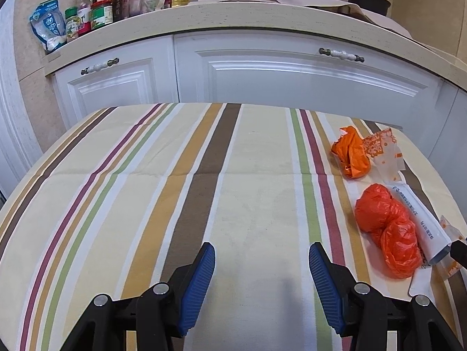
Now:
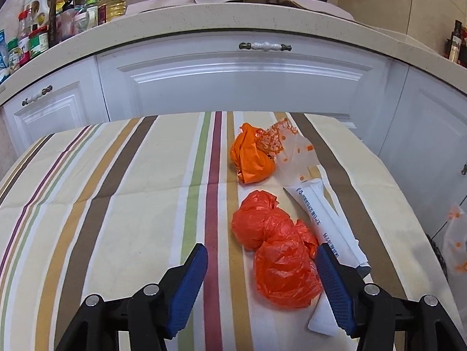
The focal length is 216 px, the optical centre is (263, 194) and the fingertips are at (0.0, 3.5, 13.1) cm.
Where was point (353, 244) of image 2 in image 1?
[443, 232]
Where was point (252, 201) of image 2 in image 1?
[375, 191]
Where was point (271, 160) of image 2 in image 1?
[368, 161]
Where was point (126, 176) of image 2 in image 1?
[229, 157]
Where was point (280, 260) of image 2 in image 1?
[405, 235]
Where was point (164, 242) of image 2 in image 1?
[290, 221]
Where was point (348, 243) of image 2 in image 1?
[440, 231]
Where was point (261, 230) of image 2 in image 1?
[388, 213]
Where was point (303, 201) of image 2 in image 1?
[401, 197]
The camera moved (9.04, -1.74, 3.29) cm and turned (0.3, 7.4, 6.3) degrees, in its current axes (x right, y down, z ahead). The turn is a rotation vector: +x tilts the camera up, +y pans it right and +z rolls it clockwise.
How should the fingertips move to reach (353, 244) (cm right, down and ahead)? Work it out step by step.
In image 1: (443, 232)
Lens distortion: too large to triangulate
Depth ~ 13.8 cm
Right of the camera ~ 6.3 cm
Down from the camera ~ 3.4 cm
Offset = (right, down, depth) - fingertips = (6.3, 3.4, 13.8) - (0.0, 3.5, 13.1) = (6.3, -0.1, 0.7) cm
Between the fingers? no
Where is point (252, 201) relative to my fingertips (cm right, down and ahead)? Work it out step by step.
In image 1: (375, 191)
Lens distortion: too large to triangulate
Depth ~ 16.5 cm
Right of the camera = (x - centre x) * depth / focal length = (252 - 263) * 16.5 / 216 = -0.8 cm
Down from the camera = (y - centre y) * depth / focal length = (201 - 194) * 16.5 / 216 = 0.5 cm
Offset = (right, down, depth) - fingertips = (-0.8, 0.5, 16.5) - (0.0, 3.5, 13.1) = (-0.8, -3.0, 3.4) cm
Between the fingers? no
